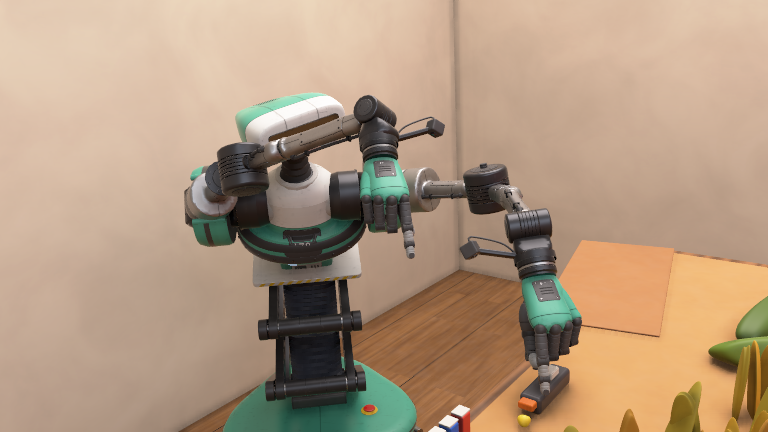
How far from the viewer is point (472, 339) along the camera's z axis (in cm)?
270.6

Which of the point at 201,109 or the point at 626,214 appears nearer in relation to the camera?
the point at 201,109

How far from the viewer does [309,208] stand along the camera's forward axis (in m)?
1.470

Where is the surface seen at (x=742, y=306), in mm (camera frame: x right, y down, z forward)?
(694, 175, 1221)

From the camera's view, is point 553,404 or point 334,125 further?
point 334,125

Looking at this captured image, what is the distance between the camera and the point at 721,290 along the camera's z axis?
51.10 inches

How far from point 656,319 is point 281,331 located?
86.3 cm

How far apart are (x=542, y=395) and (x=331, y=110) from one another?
73.4 centimetres

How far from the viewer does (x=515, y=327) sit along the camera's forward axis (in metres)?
2.794

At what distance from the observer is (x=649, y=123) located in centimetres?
268.8

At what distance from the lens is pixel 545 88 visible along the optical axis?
293.8cm

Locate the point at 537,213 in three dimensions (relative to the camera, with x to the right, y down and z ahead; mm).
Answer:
(244, -4, 1002)

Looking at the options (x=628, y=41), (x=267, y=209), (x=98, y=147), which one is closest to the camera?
(x=267, y=209)

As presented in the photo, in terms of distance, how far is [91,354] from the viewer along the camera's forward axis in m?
1.883

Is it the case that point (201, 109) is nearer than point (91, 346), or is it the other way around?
point (91, 346)

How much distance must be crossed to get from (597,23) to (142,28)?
73.34 inches

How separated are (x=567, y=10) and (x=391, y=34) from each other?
0.784 meters

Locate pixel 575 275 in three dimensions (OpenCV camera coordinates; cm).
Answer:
(42.7, 13.3, 140.8)

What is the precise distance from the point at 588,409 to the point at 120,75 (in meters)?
1.571

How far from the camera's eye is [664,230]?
275.8cm

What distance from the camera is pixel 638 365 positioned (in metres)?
1.031

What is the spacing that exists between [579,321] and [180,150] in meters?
1.495

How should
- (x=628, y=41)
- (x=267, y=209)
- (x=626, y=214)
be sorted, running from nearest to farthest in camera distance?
(x=267, y=209) < (x=628, y=41) < (x=626, y=214)
